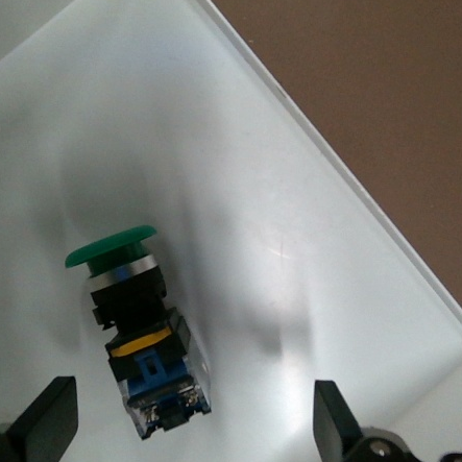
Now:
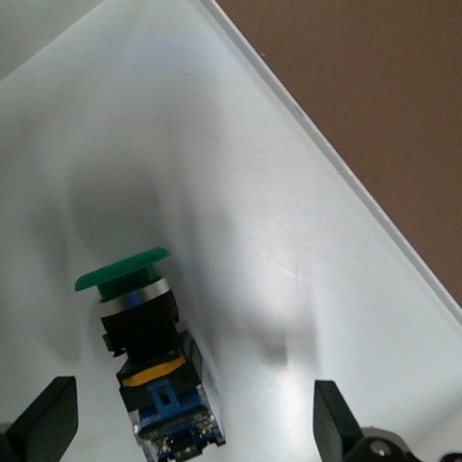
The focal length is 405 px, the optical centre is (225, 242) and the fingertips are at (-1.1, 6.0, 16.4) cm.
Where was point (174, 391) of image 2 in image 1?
[160, 361]
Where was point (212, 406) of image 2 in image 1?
[197, 376]
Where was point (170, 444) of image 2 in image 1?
[158, 413]
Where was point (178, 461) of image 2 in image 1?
[166, 429]
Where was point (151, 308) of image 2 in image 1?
[138, 282]
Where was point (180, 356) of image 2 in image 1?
[166, 327]
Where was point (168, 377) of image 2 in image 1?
[154, 347]
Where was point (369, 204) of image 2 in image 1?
[353, 185]
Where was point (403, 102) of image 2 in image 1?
[390, 87]
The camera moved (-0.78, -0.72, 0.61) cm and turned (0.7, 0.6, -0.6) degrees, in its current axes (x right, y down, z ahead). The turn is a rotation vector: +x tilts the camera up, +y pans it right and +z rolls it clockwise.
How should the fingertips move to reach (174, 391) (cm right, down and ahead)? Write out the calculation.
Match in image 1: (160, 361)
Lens distortion: small
With the camera's turn undone = (160, 361) rotated by (-0.7, -0.6, 0.6) degrees = (154, 366)
Shift in y = 366 - 391 = -25 px
Pixels from centre = 366 - 242 = 124 px
Depth = (focal length · move down - pixels from centre · move ahead) / shift = (405 · (-0.72) - 124 · 0.61) / (-25) = (-291.6 - 75.64) / (-25) = -367.24 / (-25) = 14.7 cm
Right of the camera = (x - centre x) · depth / focal length = (174 - 225) · 14.7 / 405 = -1.9 cm
Down from the camera = (y - centre y) · depth / focal length = (391 - 242) · 14.7 / 405 = 5.4 cm
From the fingertips = (right, down, depth) - fingertips = (-1.9, 5.4, 14.7) - (-1.1, 6.0, 16.4) = (-0.8, -0.6, -1.7) cm
Between the fingers? yes
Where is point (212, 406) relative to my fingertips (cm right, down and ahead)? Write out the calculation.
Match in image 1: (197, 376)
Lens distortion: small
With the camera's turn undone = (197, 376) rotated by (-0.7, -0.6, 0.6) degrees = (191, 381)
Shift in y = 381 - 406 = -25 px
Pixels from centre = 381 - 242 = 139 px
Depth = (focal length · move down - pixels from centre · move ahead) / shift = (405 · (-0.72) - 139 · 0.61) / (-25) = (-291.6 - 84.79) / (-25) = -376.39 / (-25) = 15.1 cm
Right of the camera = (x - centre x) · depth / focal length = (212 - 225) · 15.1 / 405 = -0.5 cm
Down from the camera = (y - centre y) · depth / focal length = (406 - 242) · 15.1 / 405 = 6.1 cm
From the fingertips = (right, down, depth) - fingertips = (-0.5, 6.1, 15.1) - (-1.1, 6.0, 16.4) = (0.6, 0.1, -1.3) cm
Between the fingers? yes
